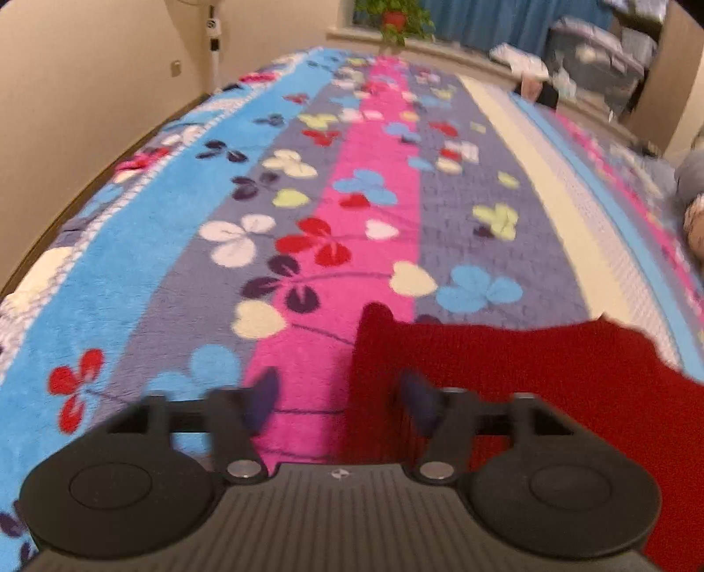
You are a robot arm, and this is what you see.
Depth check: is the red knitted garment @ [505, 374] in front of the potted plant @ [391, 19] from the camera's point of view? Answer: Yep.
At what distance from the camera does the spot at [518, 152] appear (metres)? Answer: About 0.547 m from the camera.
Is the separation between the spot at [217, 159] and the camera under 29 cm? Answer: Nope.
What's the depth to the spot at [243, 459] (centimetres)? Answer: Estimated at 6.3 cm.
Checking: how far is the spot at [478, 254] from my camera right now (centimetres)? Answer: Approximately 31.6 cm.
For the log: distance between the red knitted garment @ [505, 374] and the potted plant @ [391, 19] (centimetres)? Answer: They're about 191.5 cm apart.
